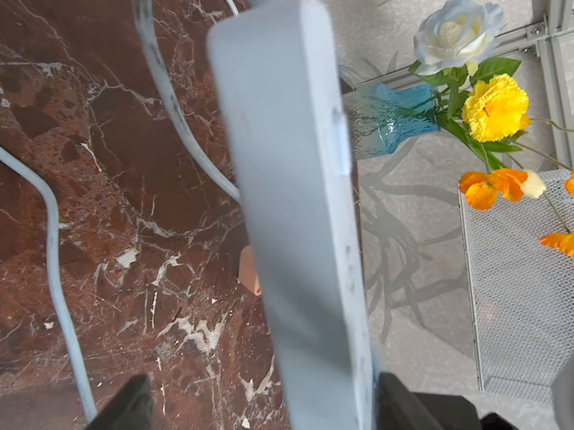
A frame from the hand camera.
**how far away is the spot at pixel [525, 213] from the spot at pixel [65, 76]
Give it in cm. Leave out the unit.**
69.6

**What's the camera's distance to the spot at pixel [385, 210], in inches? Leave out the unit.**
33.7

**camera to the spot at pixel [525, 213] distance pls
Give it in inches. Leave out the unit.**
24.3

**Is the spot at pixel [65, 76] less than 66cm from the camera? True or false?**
true

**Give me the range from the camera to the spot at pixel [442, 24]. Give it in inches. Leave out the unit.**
15.4

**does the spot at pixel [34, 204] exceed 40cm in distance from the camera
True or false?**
false

